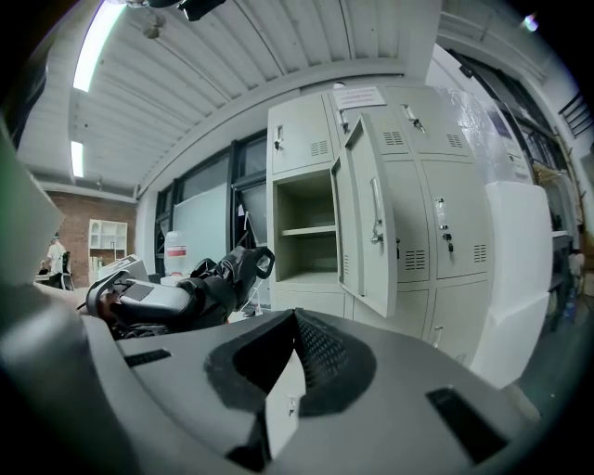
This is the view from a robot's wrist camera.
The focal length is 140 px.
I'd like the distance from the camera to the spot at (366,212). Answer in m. 0.29 m
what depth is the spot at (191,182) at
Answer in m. 2.14 m
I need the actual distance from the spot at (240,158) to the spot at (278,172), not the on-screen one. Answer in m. 1.58 m
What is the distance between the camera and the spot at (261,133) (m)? 1.57 m
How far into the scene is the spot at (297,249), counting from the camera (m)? 0.81 m
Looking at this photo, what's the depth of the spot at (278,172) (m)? 0.55 m
